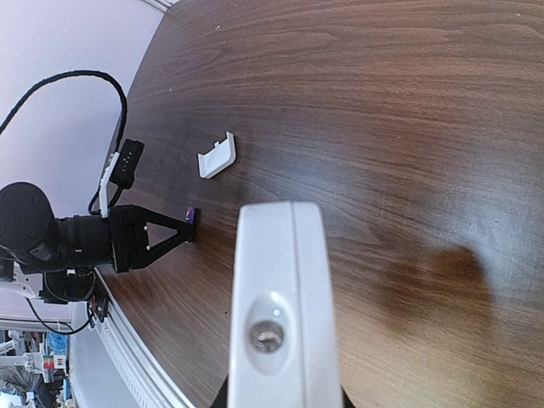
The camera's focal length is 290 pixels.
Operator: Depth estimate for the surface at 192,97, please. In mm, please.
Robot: 412
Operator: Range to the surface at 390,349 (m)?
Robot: 0.179
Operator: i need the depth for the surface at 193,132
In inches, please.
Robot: 15.2
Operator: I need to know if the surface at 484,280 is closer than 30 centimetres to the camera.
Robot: yes
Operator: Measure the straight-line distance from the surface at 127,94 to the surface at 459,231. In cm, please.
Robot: 82.0
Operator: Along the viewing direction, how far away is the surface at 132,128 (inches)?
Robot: 22.2
